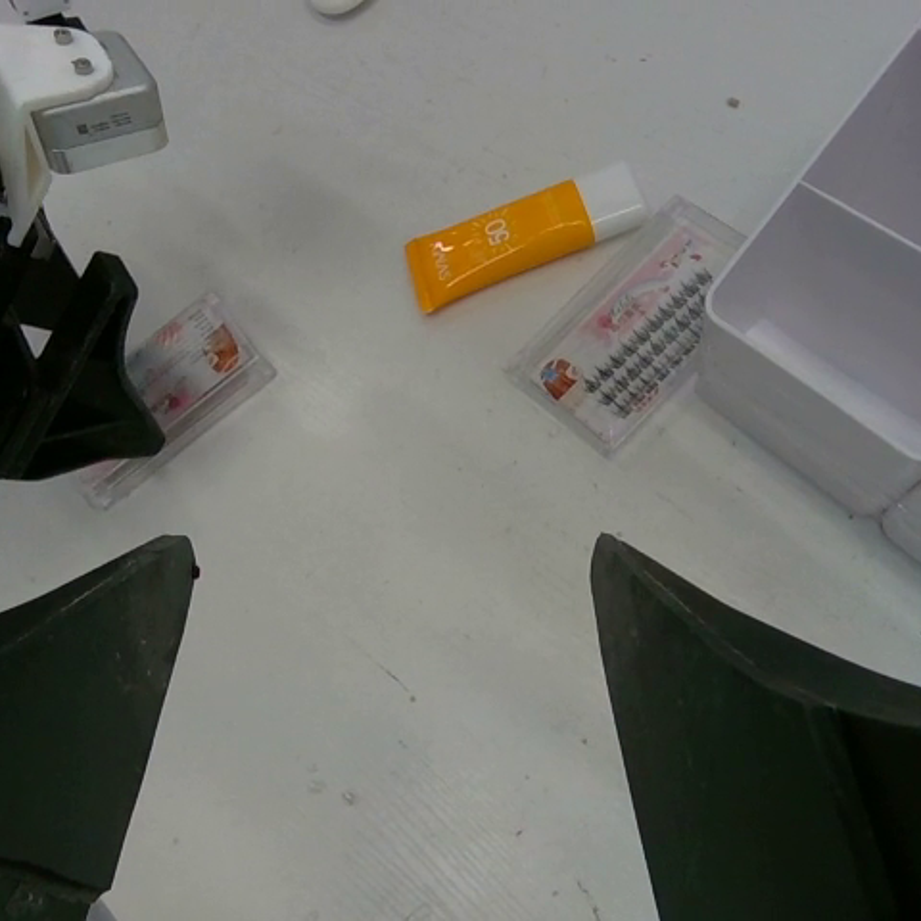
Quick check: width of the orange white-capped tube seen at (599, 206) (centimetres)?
approx. 3.4 centimetres
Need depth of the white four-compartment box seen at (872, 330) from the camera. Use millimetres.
approx. 282 millimetres
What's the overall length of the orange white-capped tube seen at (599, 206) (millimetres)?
approx. 115 millimetres
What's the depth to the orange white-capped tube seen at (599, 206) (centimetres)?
approx. 35.4 centimetres
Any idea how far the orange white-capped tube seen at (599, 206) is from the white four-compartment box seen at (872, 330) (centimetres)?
approx. 13.4 centimetres
